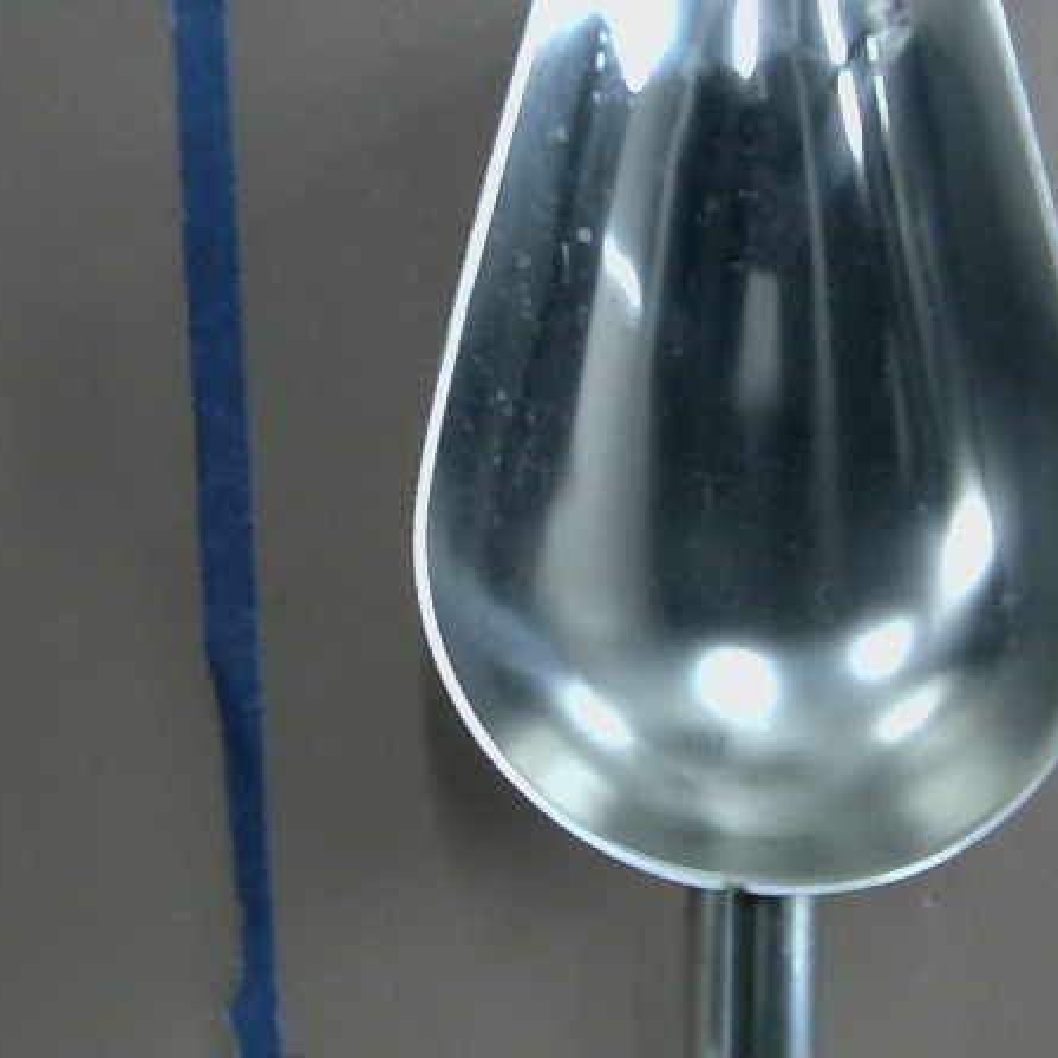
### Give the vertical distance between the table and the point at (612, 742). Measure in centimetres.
Approximately 1.9 centimetres

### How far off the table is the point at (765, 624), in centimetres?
Approximately 1.6 centimetres

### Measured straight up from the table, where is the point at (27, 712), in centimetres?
Approximately 0.0 centimetres

